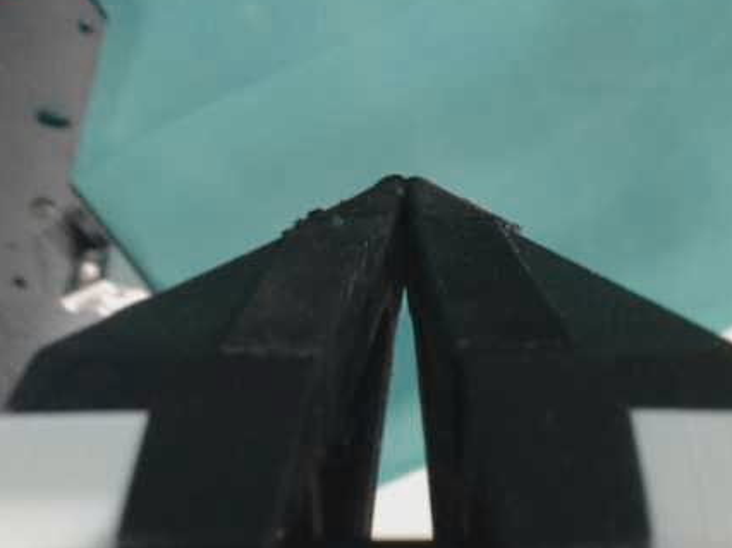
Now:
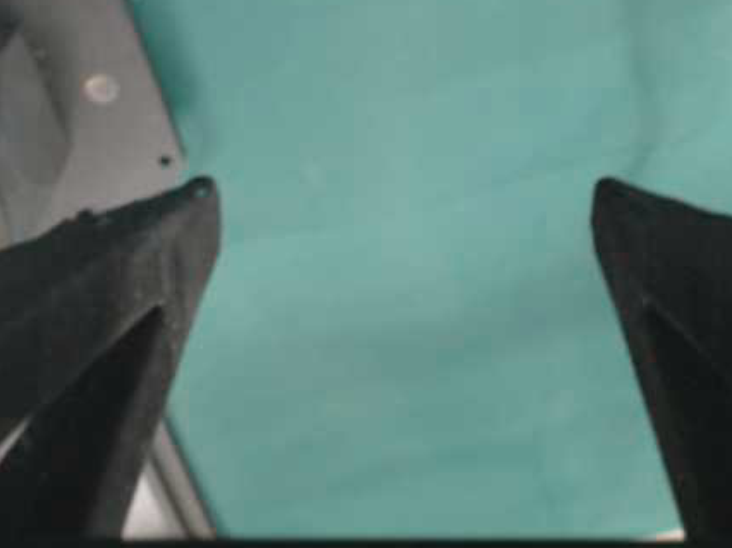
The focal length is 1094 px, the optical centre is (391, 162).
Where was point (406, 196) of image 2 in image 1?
[358, 15]
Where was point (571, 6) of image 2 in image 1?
out of view
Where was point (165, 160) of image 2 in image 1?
[86, 27]
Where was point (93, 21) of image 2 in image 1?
out of view
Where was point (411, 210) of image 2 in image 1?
[368, 29]
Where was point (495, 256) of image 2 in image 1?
[472, 60]
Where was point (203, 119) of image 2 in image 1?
out of view
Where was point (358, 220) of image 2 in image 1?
[315, 55]
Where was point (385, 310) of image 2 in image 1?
[373, 148]
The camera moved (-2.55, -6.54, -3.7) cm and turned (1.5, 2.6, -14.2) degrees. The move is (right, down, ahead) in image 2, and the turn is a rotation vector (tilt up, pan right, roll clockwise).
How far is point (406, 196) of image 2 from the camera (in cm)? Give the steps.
Same point in image 1: (358, 15)
Lens distortion: small
With the camera's turn undone = (358, 15) rotated by (-1.5, -2.6, 14.2) degrees = (342, 34)
Disparity in y = 34 - 196 = -162 px
Pixels from centre = 34 - 162 = -128 px
Depth = (focal length * move down - pixels from centre * move ahead) / disparity = (1094 * (-6.54) - (-128) * (-3.7)) / (-162) = (-7154.76 - 473.6) / (-162) = -7628.36 / (-162) = 47.1 cm
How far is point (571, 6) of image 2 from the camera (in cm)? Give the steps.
Same point in image 1: out of view, so can't triangulate
Depth by eye ~ 43.1 cm
